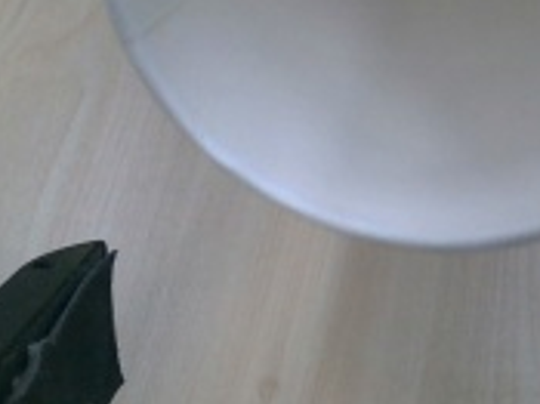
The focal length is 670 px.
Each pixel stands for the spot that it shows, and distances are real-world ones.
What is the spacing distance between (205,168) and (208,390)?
0.068 m

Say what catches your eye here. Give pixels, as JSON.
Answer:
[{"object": "cup", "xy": [501, 38]}]

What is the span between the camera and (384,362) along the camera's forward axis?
191 millimetres

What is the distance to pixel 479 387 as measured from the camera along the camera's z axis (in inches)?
7.47

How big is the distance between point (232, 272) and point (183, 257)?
15 mm

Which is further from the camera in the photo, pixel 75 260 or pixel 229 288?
pixel 229 288

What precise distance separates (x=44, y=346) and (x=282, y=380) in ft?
0.401

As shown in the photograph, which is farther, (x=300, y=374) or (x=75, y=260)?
(x=300, y=374)

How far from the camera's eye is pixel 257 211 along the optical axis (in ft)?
0.676

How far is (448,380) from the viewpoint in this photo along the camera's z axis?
0.624 ft

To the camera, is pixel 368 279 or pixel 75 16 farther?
pixel 75 16

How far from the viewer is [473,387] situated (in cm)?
19.0

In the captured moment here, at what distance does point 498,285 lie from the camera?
20.2 centimetres

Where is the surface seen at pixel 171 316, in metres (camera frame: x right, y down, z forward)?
(-0.028, 0.033, 0.193)

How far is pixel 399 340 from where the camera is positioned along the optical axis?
194mm

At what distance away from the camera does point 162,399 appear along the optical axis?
184 mm

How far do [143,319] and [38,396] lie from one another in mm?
120

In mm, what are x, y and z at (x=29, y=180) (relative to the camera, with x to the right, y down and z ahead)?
(-73, -6, 206)
